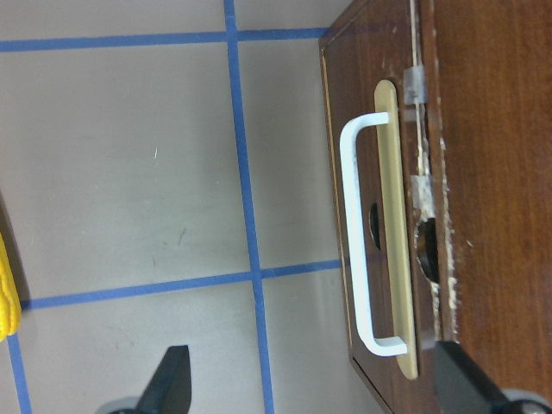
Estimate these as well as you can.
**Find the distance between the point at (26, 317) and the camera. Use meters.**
0.390 m

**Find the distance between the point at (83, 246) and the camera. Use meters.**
0.392 m

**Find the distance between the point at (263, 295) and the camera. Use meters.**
0.427 m

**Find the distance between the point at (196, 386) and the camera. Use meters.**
0.425 m

